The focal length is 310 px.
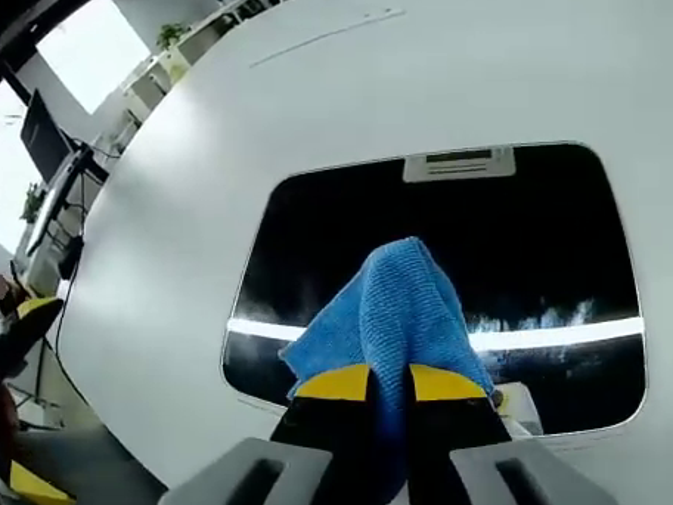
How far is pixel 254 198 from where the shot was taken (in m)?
0.257

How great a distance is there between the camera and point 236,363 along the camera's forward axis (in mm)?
181

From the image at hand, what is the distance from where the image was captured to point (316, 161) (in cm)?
24.3

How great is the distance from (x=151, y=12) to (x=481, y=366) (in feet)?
17.778

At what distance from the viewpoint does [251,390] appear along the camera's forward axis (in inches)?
6.59

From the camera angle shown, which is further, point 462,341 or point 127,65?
point 127,65

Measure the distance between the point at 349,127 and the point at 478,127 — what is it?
0.110 metres

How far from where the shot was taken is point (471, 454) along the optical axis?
57 millimetres

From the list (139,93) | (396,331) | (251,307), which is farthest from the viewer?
(139,93)

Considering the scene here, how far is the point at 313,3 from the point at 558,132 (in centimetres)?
76.5

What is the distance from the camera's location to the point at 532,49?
0.672 feet

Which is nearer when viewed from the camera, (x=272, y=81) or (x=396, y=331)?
(x=396, y=331)

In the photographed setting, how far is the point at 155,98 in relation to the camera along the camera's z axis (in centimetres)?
313.4

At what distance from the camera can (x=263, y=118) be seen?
33.0 centimetres

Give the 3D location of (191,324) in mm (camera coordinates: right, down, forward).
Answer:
(-115, 57, 222)

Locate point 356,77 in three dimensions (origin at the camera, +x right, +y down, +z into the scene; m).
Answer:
(0.017, -0.184, 0.291)

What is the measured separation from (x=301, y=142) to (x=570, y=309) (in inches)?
9.62
